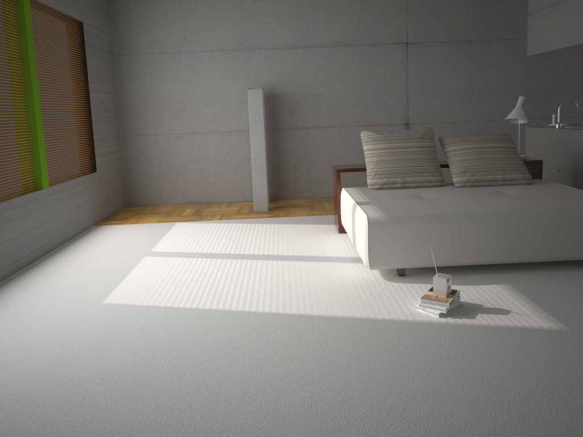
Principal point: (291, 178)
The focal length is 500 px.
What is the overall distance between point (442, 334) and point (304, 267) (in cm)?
162

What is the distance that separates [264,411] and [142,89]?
6237 mm

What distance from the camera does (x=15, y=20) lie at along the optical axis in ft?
16.1

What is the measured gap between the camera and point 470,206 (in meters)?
4.10

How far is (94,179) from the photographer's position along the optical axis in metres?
6.59

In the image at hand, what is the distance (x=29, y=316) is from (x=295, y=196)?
481 centimetres

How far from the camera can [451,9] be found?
299 inches

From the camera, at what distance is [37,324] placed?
11.1 feet

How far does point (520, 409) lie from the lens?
2.22m

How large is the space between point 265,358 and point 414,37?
6104 millimetres

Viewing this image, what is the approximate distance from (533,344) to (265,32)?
595 cm

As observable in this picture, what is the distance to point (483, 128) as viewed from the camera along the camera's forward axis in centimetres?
783

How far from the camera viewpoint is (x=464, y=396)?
2.33 m

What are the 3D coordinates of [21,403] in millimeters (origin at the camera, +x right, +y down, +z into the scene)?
(-1304, 1091, 2434)

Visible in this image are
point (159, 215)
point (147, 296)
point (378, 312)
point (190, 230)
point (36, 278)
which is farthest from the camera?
point (159, 215)

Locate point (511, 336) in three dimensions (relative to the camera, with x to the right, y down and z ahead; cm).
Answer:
(128, 92, 293)

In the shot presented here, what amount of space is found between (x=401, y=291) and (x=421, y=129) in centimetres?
228

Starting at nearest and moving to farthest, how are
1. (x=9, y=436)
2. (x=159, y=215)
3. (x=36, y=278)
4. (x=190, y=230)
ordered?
(x=9, y=436) < (x=36, y=278) < (x=190, y=230) < (x=159, y=215)

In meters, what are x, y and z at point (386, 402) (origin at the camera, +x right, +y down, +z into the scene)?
(0.44, 1.03, 2.32)

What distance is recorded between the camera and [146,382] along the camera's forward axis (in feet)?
8.48

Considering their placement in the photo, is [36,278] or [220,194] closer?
[36,278]

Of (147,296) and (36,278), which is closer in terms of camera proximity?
(147,296)

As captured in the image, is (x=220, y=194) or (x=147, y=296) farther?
(x=220, y=194)
